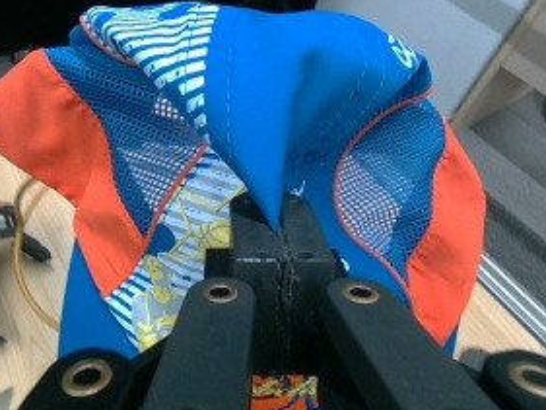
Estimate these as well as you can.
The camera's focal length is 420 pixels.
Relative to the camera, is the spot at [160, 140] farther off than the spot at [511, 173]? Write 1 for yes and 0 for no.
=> 0
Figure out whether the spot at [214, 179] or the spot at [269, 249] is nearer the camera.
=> Looks like the spot at [269, 249].
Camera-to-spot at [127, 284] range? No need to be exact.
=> Around 13 cm.
